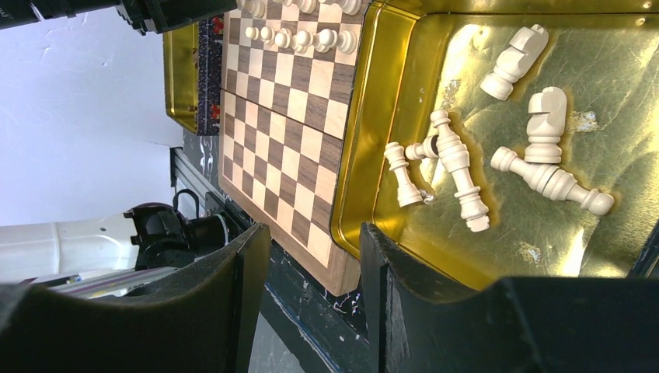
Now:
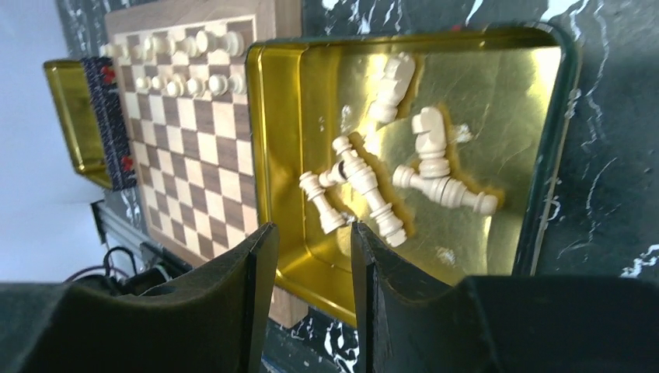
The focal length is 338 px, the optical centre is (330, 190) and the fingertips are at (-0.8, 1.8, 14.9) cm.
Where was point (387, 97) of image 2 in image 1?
[507, 71]
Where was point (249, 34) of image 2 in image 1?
out of view
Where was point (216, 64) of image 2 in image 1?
[326, 21]
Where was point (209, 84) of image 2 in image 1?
[319, 37]
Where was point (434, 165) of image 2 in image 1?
[544, 150]
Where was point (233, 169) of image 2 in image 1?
[318, 128]
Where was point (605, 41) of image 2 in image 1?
out of view
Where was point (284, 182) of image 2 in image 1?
[369, 149]
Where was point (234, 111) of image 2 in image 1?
[333, 70]
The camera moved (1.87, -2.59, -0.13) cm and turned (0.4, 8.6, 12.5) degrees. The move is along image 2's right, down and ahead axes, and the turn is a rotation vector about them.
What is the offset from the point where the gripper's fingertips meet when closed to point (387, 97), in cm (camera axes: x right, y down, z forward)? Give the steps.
In image 1: (507, 71)
Lens distortion: small
Corrected for the turn = (507, 71) rotated by (-0.4, -8.6, -12.5) degrees = (420, 52)
Disparity in y = 52 - 97 = -45 px
Pixels from centre = 52 - 190 = -138 px
Depth = (focal length * move down - pixels from centre * move ahead) / disparity = (338 * (-2.59) - (-138) * (-0.13)) / (-45) = (-875.42 - 17.94) / (-45) = -893.36 / (-45) = 19.9 cm
Right of the camera = (x - centre x) * depth / focal length = (387 - 330) * 19.9 / 338 = 3.4 cm
Down from the camera = (y - centre y) * depth / focal length = (97 - 190) * 19.9 / 338 = -5.5 cm
Offset = (right, down, depth) - fingertips = (3.4, -5.5, 19.9) - (-0.8, 1.8, 14.9) = (4.2, -7.3, 5.0) cm
Would closing now pinch that exact spot? no
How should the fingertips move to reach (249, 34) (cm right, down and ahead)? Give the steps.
In image 1: out of view, so can't triangulate
Depth by eye: about 23.9 cm
Right of the camera = (x - centre x) * depth / focal length = (249 - 330) * 23.9 / 338 = -5.7 cm
Down from the camera = (y - centre y) * depth / focal length = (34 - 190) * 23.9 / 338 = -11.0 cm
Offset = (right, down, depth) - fingertips = (-5.7, -11.0, 23.9) - (-0.8, 1.8, 14.9) = (-4.9, -12.8, 9.0) cm
Would closing now pinch that exact spot? no
